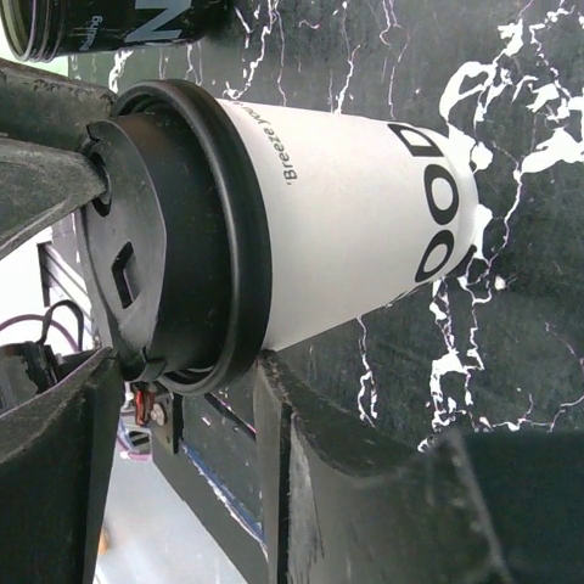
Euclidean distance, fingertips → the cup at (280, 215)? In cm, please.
4.9
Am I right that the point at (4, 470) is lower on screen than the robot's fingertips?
yes
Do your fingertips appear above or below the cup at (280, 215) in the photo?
below
